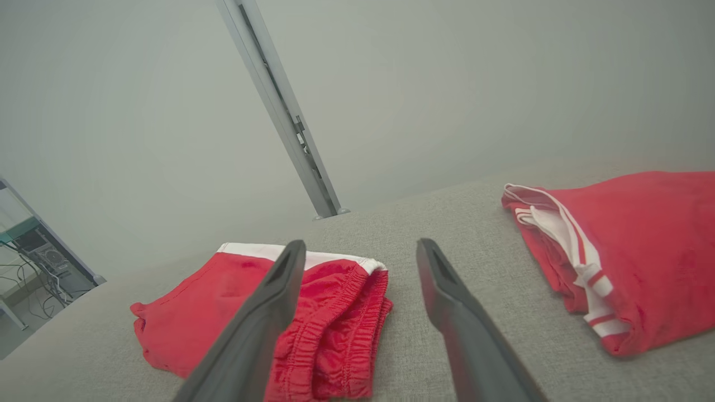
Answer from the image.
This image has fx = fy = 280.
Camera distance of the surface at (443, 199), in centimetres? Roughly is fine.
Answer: 36 centimetres from the camera.
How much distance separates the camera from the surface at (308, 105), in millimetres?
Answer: Maybe 623 millimetres.
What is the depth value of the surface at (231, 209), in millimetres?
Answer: I'd estimate 780 millimetres.
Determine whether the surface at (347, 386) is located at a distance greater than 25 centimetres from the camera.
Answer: No
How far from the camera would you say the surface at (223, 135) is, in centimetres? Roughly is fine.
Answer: Approximately 67 centimetres.
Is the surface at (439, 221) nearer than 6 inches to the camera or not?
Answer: No
